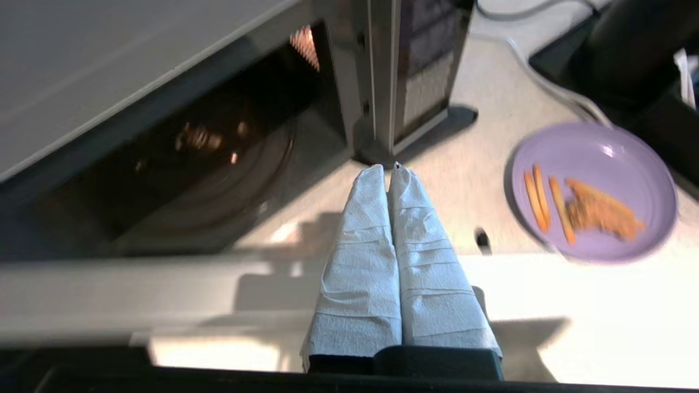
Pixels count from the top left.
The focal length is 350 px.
Of point (34, 77) and point (510, 171), the camera is closer to point (34, 77).
As far as I can tell, the plate at (600, 153) is 45.8 centimeters from the camera.
The plate at (600, 153) and point (620, 128) sit about 4.0 centimeters from each other.
Looking through the camera, point (620, 128) is about 45.3 centimeters away.
In this image, the depth of point (649, 136) is roughly 45.4 centimeters.
The depth of point (677, 327) is 39.9 centimeters.
Point (525, 83) appears at a camera distance of 52.4 centimeters.
